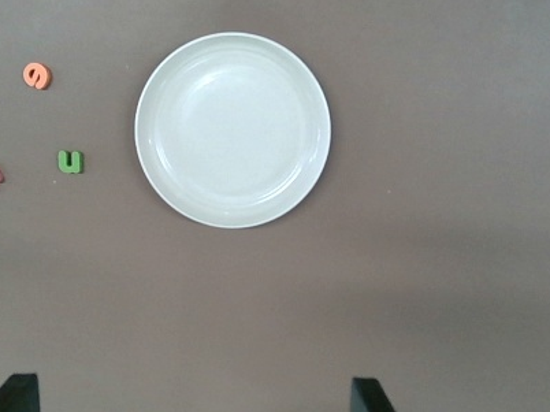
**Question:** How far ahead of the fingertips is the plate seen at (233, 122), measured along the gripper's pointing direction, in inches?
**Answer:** 15.9

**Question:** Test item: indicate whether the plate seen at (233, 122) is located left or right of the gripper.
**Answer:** right

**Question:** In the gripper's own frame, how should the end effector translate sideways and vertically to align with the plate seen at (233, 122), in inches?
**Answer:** right 0.5, up 3.6

